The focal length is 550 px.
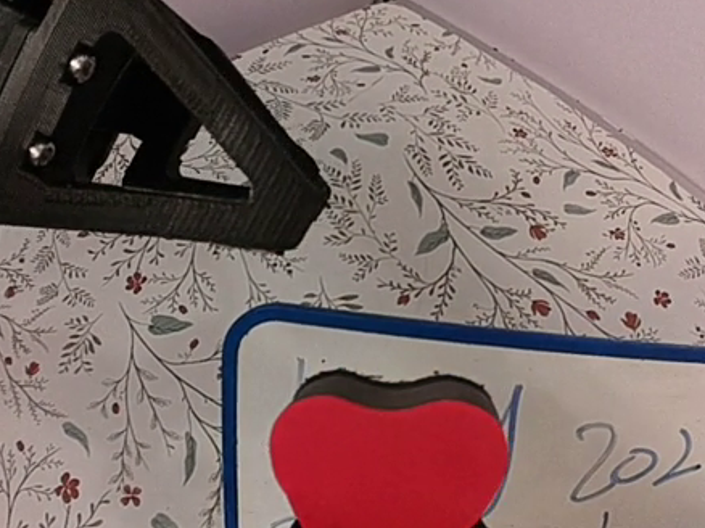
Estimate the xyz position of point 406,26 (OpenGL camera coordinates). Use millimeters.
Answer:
(65, 293, -634)

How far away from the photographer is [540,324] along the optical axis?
378mm

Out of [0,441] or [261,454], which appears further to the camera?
[0,441]

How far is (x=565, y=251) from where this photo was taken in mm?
418

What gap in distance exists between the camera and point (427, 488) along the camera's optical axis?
81 millimetres

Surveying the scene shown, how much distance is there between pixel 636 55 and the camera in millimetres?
471

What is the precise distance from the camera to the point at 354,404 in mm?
82

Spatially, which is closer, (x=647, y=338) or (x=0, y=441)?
(x=0, y=441)

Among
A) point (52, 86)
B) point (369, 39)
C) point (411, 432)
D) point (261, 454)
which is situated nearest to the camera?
point (411, 432)

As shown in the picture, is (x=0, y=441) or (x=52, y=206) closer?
(x=52, y=206)

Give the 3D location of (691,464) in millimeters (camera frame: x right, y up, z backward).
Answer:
(130, -78, -174)

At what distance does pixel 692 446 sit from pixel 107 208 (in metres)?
0.210

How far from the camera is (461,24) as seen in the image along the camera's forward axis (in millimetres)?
656

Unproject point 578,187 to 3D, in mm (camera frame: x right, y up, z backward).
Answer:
(203, 69, -463)

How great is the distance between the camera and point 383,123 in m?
0.513

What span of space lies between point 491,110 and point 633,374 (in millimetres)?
409

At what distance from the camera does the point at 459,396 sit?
0.271 feet

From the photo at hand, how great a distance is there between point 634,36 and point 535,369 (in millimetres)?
445

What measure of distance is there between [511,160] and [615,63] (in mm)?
170

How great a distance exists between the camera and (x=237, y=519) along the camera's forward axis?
20.0 centimetres

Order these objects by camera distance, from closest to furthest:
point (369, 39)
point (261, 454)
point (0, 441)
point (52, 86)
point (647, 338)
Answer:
point (52, 86) → point (261, 454) → point (0, 441) → point (647, 338) → point (369, 39)

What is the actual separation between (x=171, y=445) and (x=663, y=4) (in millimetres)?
550

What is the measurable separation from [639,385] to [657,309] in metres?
0.252
